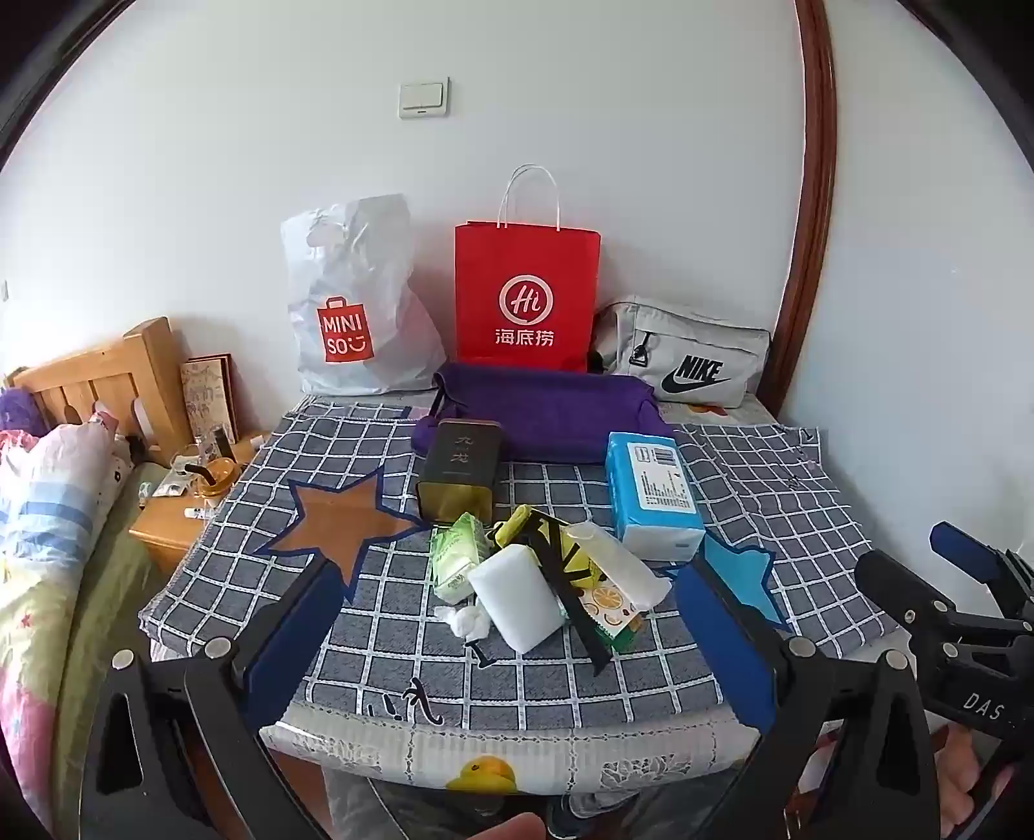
Q1. Could you tell me the width of the white sponge?
A1. About 5.3 centimetres

Q2. Of the two, the tin and the white sponge, which is closest to the camera?
A2. The white sponge

Q3. How far does the camera sit from the green pack at [456, 556]?
A3. About 33.9 centimetres

Q4. The blue tissue pack at [653, 495] or the table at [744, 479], which one's closer?
A4. The blue tissue pack

